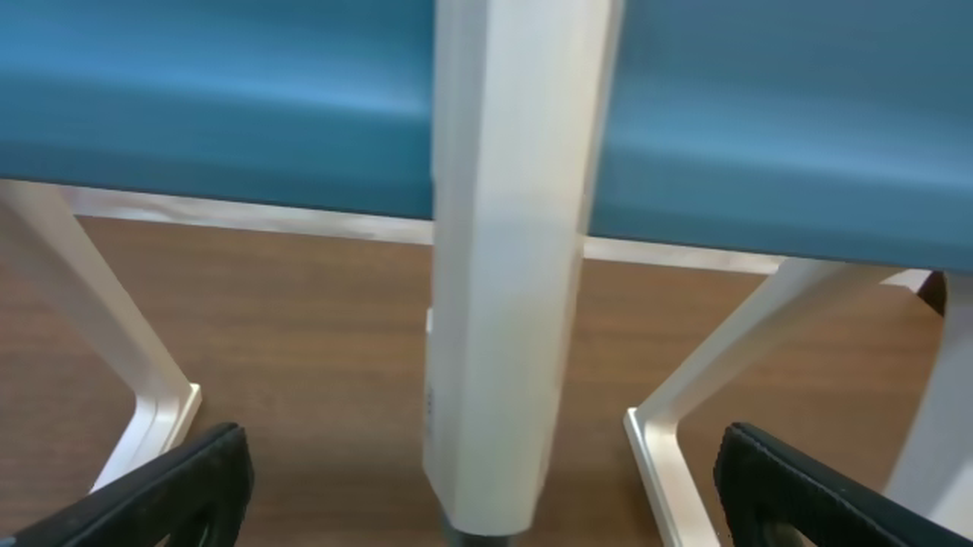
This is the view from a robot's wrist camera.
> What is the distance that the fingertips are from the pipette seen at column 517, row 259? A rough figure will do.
2 inches
